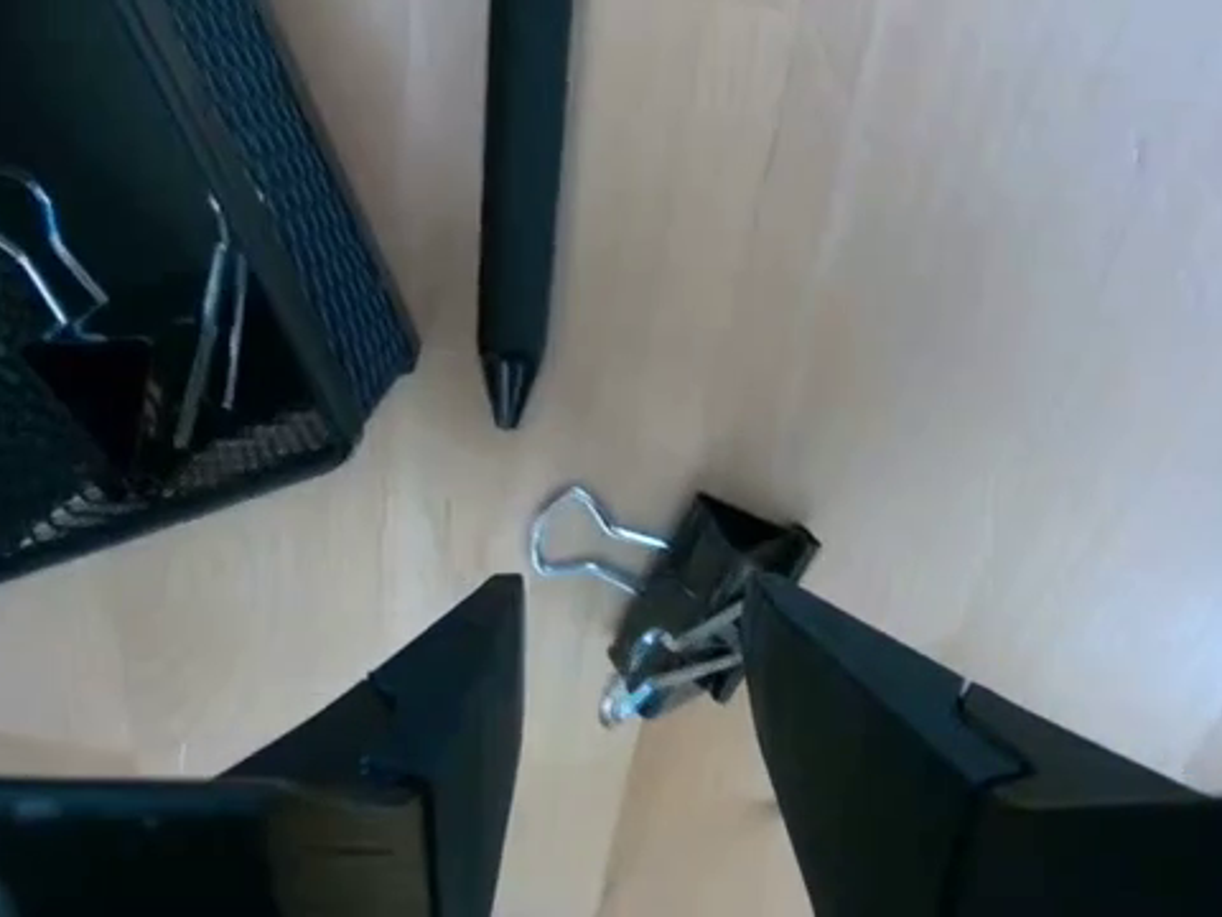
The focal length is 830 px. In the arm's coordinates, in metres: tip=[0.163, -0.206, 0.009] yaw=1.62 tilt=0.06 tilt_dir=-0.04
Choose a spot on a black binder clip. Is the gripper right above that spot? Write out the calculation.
Black binder clip: pixel (696, 612)
Spot straight below the gripper: (602, 532)
Gap right in the image: about 0.014 m
Gap up in the image: about -0.009 m
Image right, in the arm's axes = (cos(yaw), sin(yaw)) = (cos(1.62), sin(1.62)) = (-0.049, 0.999)
Image up, in the arm's axes = (-sin(yaw), cos(yaw)) = (-0.999, -0.049)
Move = gap right * image right + gap up * image up = 0.014 * (-0.049, 0.999) + (-0.009) * (-0.999, -0.049) = (0.008, 0.014) m
Goal = tip + move = (0.163, -0.206) + (0.008, 0.014) = (0.171, -0.192) m
Distance to move = sqrt(0.008^2 + 0.014^2) = 0.016 m
Lined up (within 0.02 m)? 0.016 < 0.02, so yes
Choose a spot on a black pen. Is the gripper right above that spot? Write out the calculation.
Black pen: pixel (525, 189)
Spot straight below the gripper: (602, 532)
Gap right in the image: about -0.011 m
Gap up in the image: about 0.052 m
Image right, in the arm's axes = (cos(yaw), sin(yaw)) = (cos(1.62), sin(1.62)) = (-0.049, 0.999)
Image up, in the arm's axes = (-sin(yaw), cos(yaw)) = (-0.999, -0.049)
Move = gap right * image right + gap up * image up = -0.011 * (-0.049, 0.999) + 0.052 * (-0.999, -0.049) = (-0.051, -0.014) m
Goal = tip + move = (0.163, -0.206) + (-0.051, -0.014) = (0.112, -0.220) m
Distance to move = sqrt((-0.051)^2 + (-0.014)^2) = 0.053 m
Lined up (within 0.02 m)? 0.053 >= 0.02, so no
